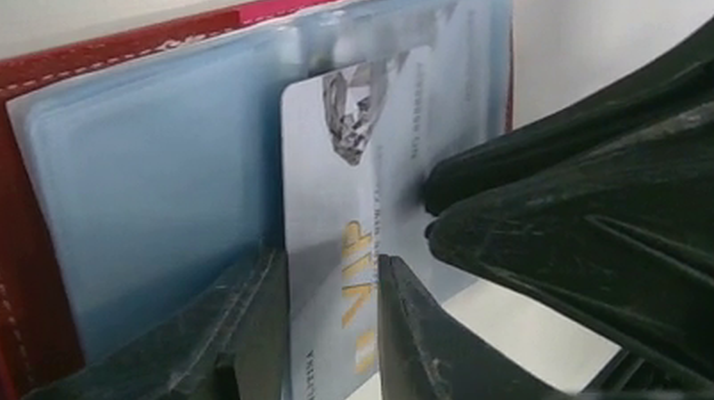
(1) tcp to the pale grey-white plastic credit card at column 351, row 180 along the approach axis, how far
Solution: Close to 20 mm.
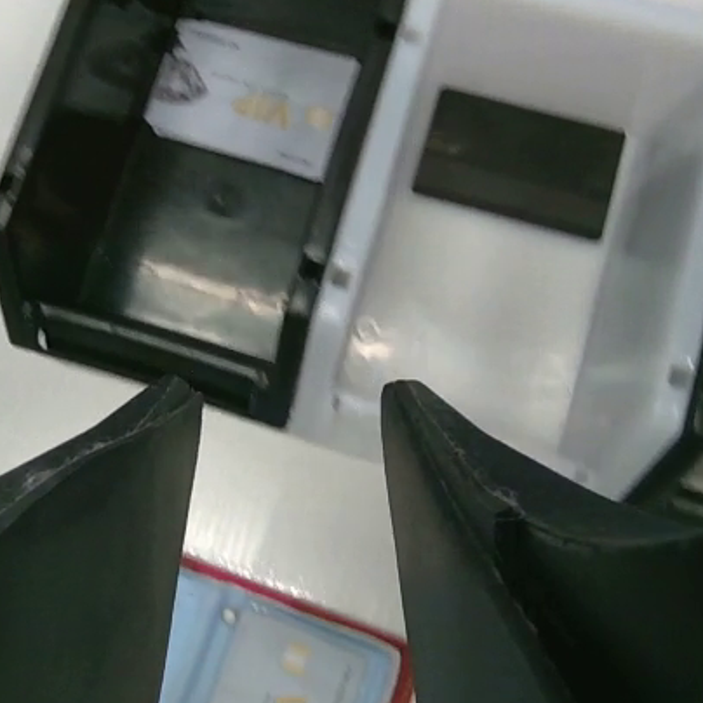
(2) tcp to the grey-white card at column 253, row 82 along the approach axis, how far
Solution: Close to 202 mm.
